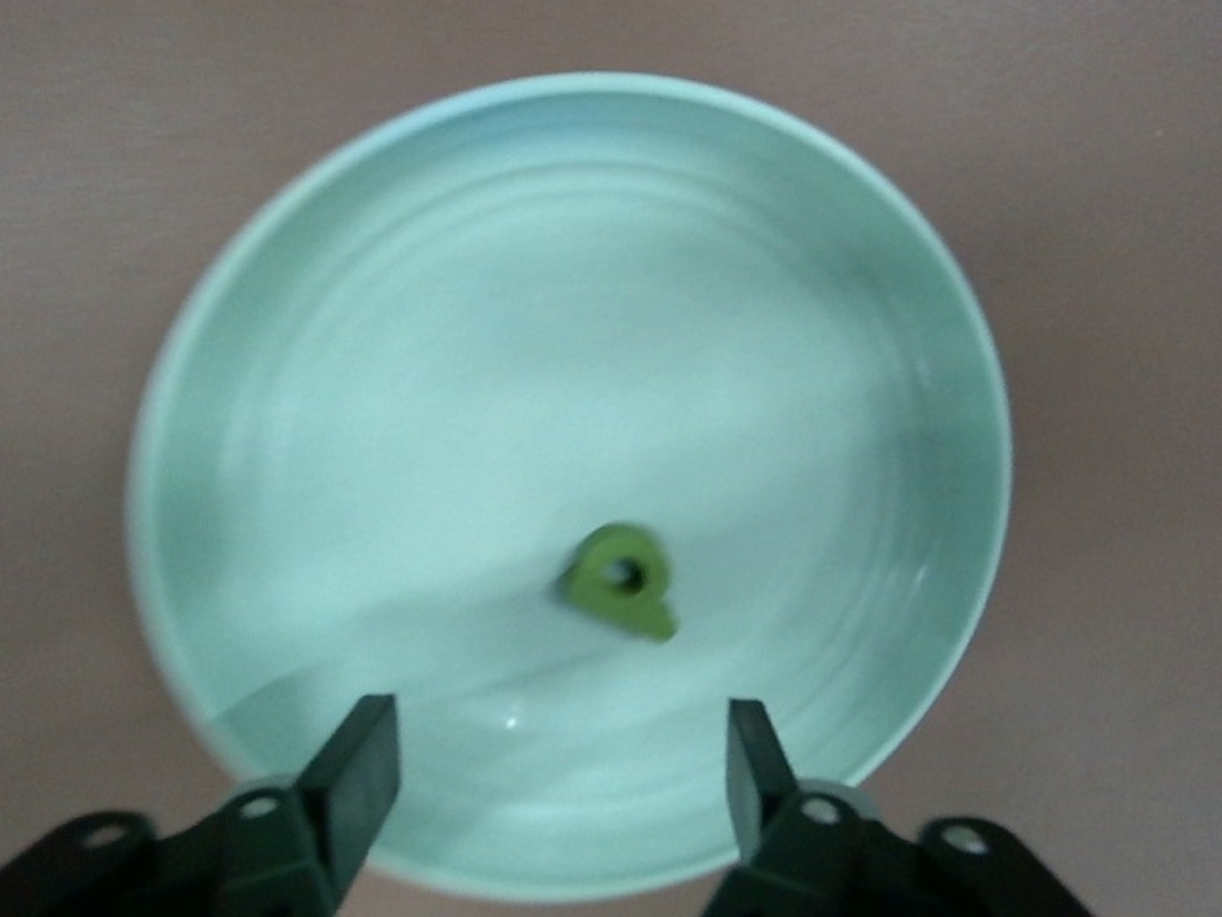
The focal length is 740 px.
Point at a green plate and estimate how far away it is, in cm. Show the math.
Pixel: (562, 306)
Edge pixels: (191, 717), (944, 250)
Size in pixels = sqrt((944 - 191)**2 + (717 - 250)**2) = 886 px
True size ~ 19.4 cm
Depth = focal length * true size / size in pixels = 740 * 19.4 / 886 = 16.2 cm
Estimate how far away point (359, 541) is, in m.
0.180
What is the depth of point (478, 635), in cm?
19.4
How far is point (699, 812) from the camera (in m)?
0.209
